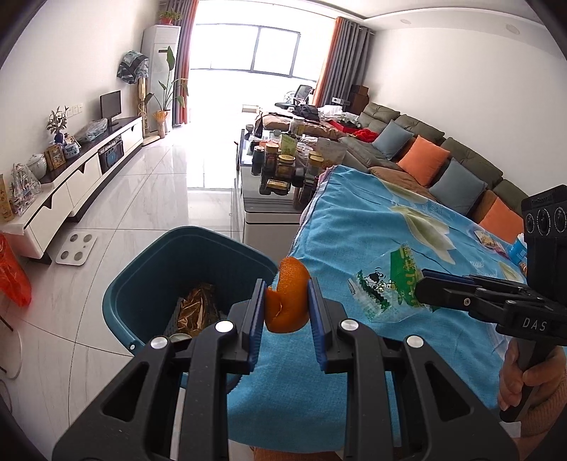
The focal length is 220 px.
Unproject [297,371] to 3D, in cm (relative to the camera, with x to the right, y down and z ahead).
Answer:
(0.7, 10.2, 13.3)

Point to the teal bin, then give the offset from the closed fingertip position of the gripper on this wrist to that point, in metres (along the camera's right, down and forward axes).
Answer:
(184, 255), offset (-0.156, 0.006, 0.176)

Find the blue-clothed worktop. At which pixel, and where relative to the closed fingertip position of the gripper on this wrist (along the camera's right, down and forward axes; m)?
[354,227], offset (0.093, -0.037, 0.158)

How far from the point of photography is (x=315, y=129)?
7.245 feet

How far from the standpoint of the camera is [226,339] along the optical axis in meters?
0.073

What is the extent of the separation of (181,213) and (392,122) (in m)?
2.324

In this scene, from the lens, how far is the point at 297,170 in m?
1.092

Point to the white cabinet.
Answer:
(71, 188)

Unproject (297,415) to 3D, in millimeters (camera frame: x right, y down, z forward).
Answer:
(7, 126, 107)

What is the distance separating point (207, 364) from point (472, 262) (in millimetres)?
438

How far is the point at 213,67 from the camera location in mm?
3579

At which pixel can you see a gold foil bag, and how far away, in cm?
[197, 309], 30.6 cm

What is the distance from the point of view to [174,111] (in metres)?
2.749

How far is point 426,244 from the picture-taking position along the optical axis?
11.74 inches

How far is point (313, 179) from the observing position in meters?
1.071

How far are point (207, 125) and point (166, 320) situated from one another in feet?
11.998

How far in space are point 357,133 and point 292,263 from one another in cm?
265.0

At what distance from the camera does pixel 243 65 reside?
372.7cm

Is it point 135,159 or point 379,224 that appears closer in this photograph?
point 379,224

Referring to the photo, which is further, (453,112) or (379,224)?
(453,112)

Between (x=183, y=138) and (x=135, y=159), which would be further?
(x=183, y=138)

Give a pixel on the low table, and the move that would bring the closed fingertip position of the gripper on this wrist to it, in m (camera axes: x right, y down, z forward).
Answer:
[266, 209], offset (-0.082, -0.112, 0.741)
